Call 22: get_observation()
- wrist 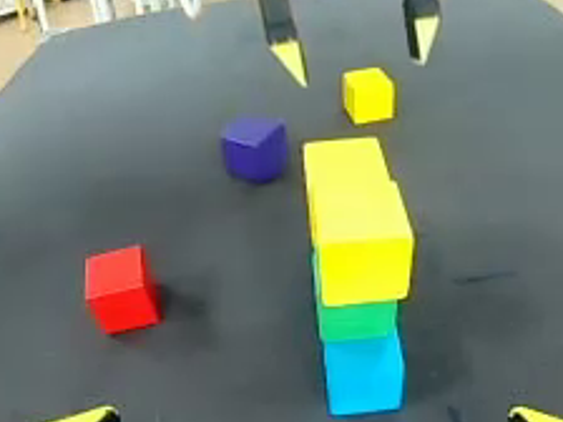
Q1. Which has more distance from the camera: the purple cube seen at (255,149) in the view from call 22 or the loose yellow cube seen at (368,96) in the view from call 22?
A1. The loose yellow cube is more distant.

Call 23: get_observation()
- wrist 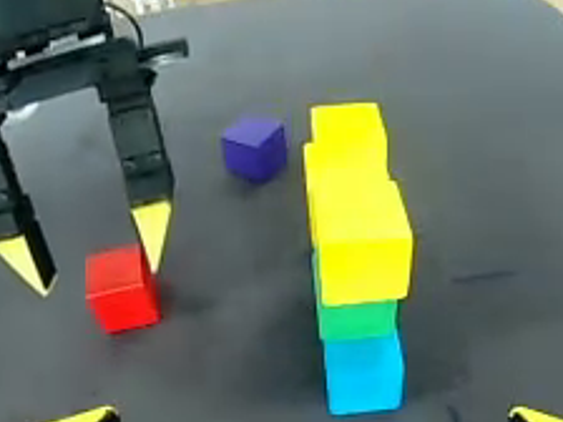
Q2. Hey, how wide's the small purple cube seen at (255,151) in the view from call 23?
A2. Best guess: 4.2 cm.

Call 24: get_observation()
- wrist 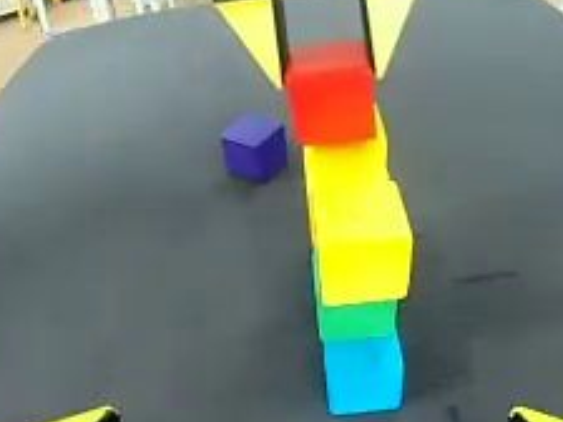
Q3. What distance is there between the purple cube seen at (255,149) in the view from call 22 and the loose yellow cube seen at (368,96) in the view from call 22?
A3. About 10.5 cm, straight-line.

